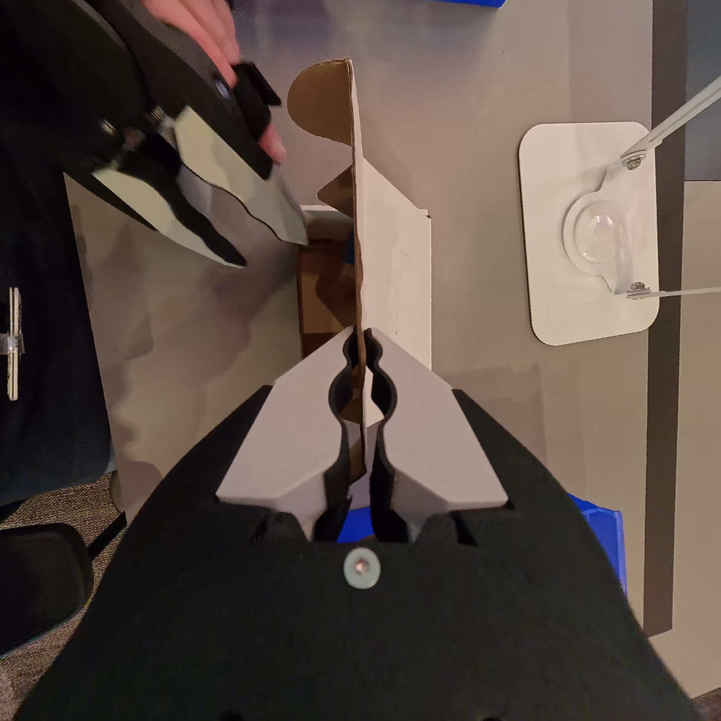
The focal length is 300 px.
pixel <183, 422> camera distance: 27.0 centimeters.
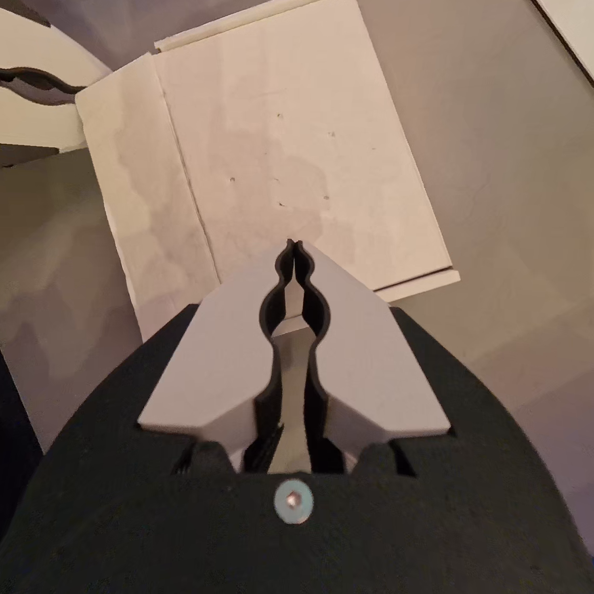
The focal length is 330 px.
pixel <570, 147> camera distance: 19.8 centimeters.
